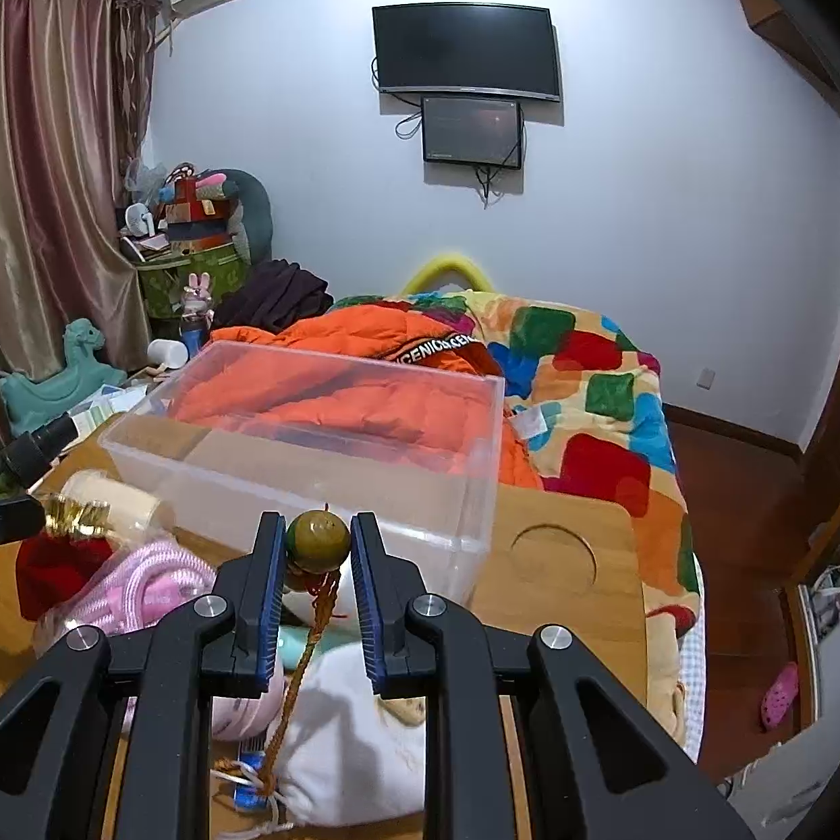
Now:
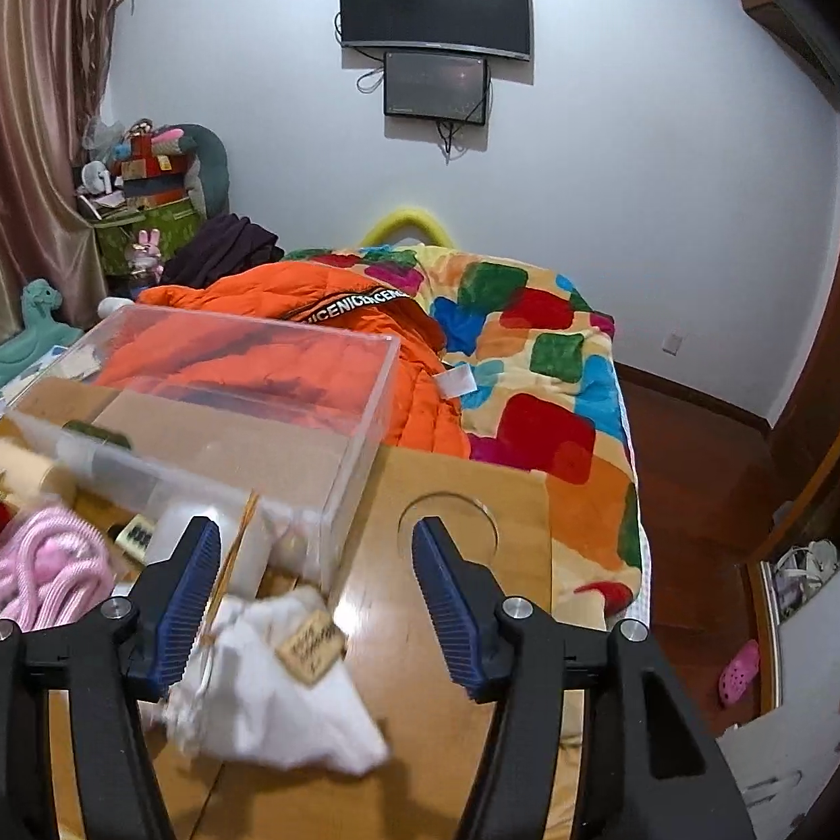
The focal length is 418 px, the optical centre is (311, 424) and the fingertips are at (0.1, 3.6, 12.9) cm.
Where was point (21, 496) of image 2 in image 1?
[124, 531]
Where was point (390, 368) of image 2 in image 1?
[501, 404]
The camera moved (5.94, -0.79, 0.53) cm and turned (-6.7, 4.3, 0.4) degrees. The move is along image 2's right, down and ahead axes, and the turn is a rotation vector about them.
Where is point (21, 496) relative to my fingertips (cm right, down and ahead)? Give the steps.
In image 1: (124, 531)
Lens distortion: too large to triangulate
Estimated depth ≈ 22.2 cm
Right of the camera ≈ -18.9 cm
Down from the camera ≈ 4.8 cm
Offset = (right, down, depth) - fingertips = (-18.9, 4.8, 22.2) - (0.1, 3.6, 12.9) = (-19.0, 1.2, 9.3) cm
Between the fingers? no
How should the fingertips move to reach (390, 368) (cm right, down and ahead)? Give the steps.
In image 1: (501, 404)
Lens distortion: too large to triangulate
Estimated depth ≈ 26.4 cm
Right of the camera = (x - centre x) × depth / focal length = (390 - 311) × 26.4 / 418 = 5.0 cm
Down from the camera = (y - centre y) × depth / focal length = (368 - 424) × 26.4 / 418 = -3.5 cm
Offset = (right, down, depth) - fingertips = (5.0, -3.5, 26.4) - (0.1, 3.6, 12.9) = (4.9, -7.1, 13.5) cm
Between the fingers? no
